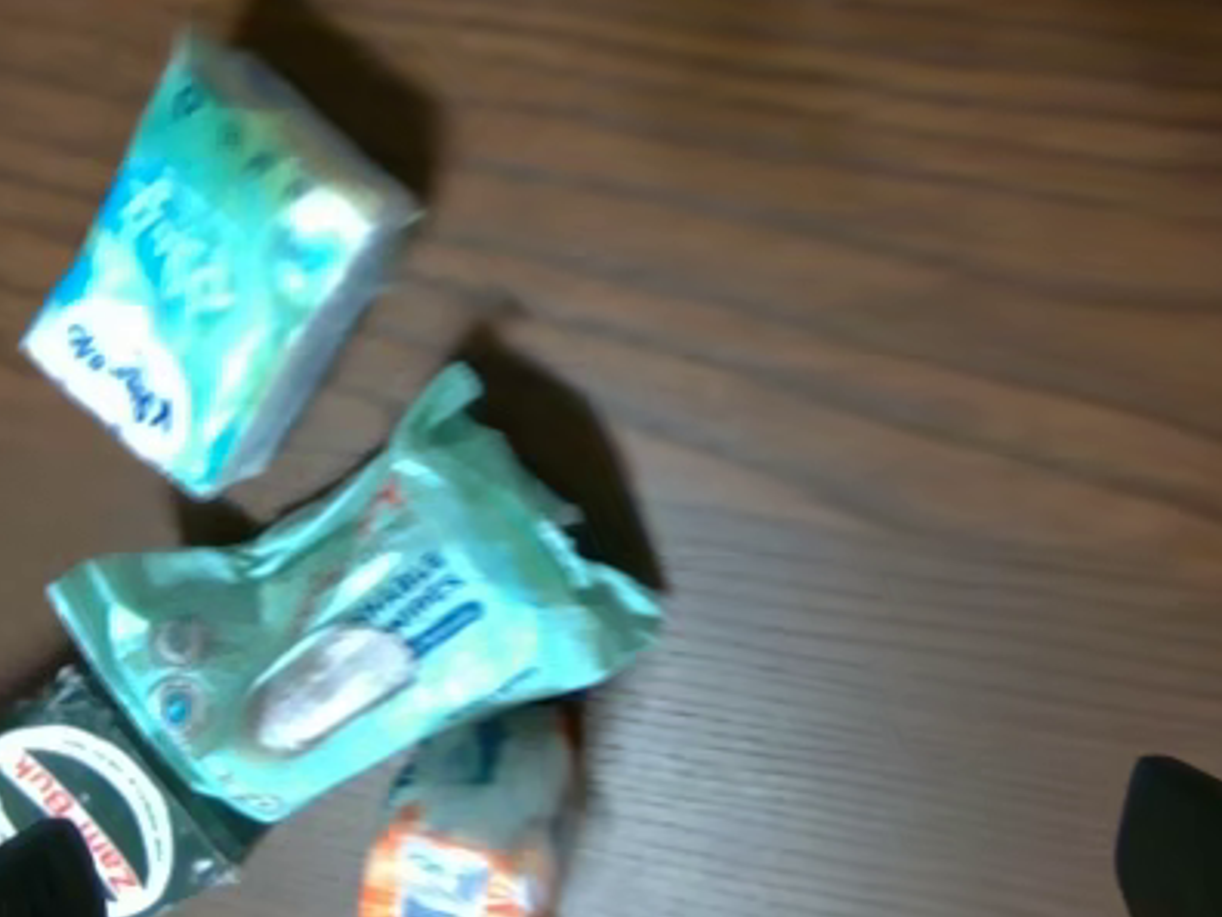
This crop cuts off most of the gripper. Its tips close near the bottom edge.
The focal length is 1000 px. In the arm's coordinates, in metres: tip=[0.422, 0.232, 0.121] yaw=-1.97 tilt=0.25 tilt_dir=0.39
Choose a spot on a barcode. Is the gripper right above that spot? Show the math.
Barcode: at (445, 875)
Going straight down, the gripper lands at: (685, 525)
Error right in the picture: about -0.040 m
Error up in the picture: about -0.058 m
Picture right, in the arm's axes = (cos(yaw), sin(yaw)) = (cos(-1.97), sin(-1.97)) = (-0.389, -0.921)
Picture up, in the arm's axes = (-sin(yaw), cos(yaw)) = (0.921, -0.389)
Move = error right * picture right + error up * picture up = -0.040 * (-0.389, -0.921) + (-0.058) * (0.921, -0.389) = (-0.038, 0.059) m
Goal = tip + move = (0.422, 0.232) + (-0.038, 0.059) = (0.384, 0.291) m
Distance to move = sqrt((-0.038)^2 + 0.059^2) = 0.070 m
Lined up (within 0.02 m)? 0.070 >= 0.02, so no
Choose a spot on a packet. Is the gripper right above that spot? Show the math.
Packet: at (211, 294)
Going straight down, the gripper lands at: (685, 525)
Error right in the picture: about -0.086 m
Error up in the picture: about 0.049 m
Picture right, in the arm's axes = (cos(yaw), sin(yaw)) = (cos(-1.97), sin(-1.97)) = (-0.389, -0.921)
Picture up, in the arm's axes = (-sin(yaw), cos(yaw)) = (0.921, -0.389)
Move = error right * picture right + error up * picture up = -0.086 * (-0.389, -0.921) + 0.049 * (0.921, -0.389) = (0.079, 0.060) m
Goal = tip + move = (0.422, 0.232) + (0.079, 0.060) = (0.501, 0.292) m
Distance to move = sqrt(0.079^2 + 0.060^2) = 0.099 m
Lined up (within 0.02 m)? 0.099 >= 0.02, so no
